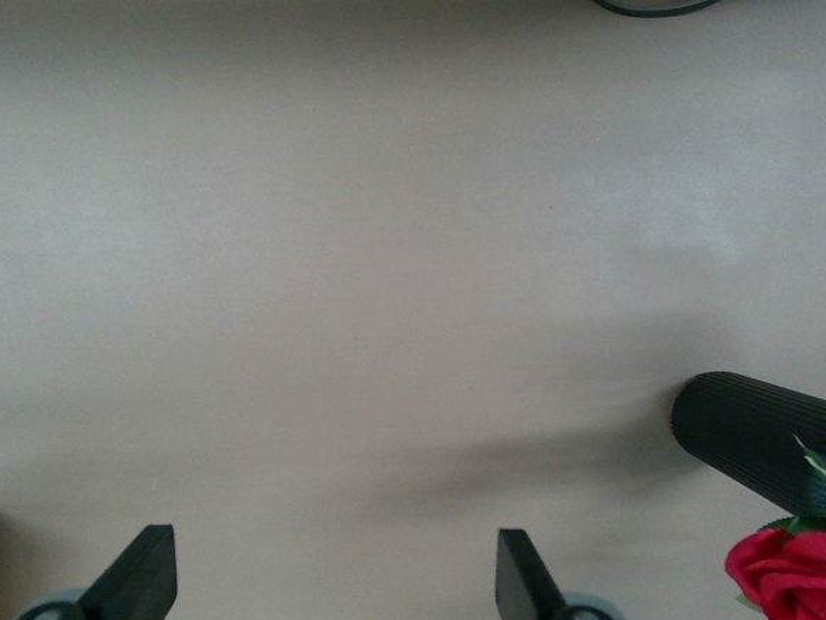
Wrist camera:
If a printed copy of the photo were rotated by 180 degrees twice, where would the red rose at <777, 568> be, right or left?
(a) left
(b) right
(b) right
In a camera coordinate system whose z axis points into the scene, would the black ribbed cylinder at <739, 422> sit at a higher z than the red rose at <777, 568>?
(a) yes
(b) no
(a) yes
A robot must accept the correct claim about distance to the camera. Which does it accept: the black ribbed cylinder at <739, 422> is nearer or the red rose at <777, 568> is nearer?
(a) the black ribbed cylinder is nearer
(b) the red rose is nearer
(b) the red rose is nearer
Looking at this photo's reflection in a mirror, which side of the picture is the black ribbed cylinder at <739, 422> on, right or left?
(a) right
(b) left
(b) left
